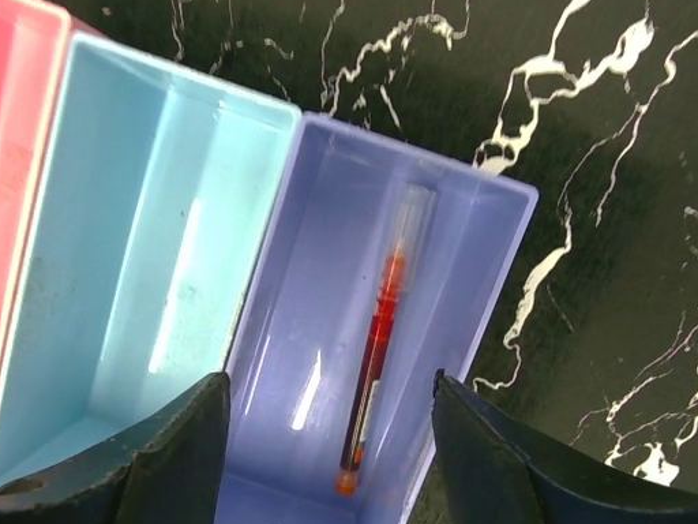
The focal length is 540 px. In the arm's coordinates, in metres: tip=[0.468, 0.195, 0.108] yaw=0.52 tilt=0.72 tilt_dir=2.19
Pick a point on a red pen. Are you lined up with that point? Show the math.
Red pen: pixel (412, 220)
Where the gripper would land if lowered straight down: (349, 331)
Offset right in the picture ≈ 0.027 m
Offset up in the picture ≈ 0.048 m
Picture right, in the arm's axes = (cos(yaw), sin(yaw)) = (cos(0.52), sin(0.52)) = (0.868, 0.497)
Picture up, in the arm's axes = (-sin(yaw), cos(yaw)) = (-0.497, 0.868)
Move = offset right · picture right + offset up · picture up = 0.027 · (0.868, 0.497) + 0.048 · (-0.497, 0.868) = (0.000, 0.055) m
New position = tip + move = (0.468, 0.195) + (0.000, 0.055) = (0.468, 0.250) m
Distance to move = √(0.000² + 0.055²) = 0.055 m
Lined up (within 0.02 m)? 0.055 ≥ 0.02, so no
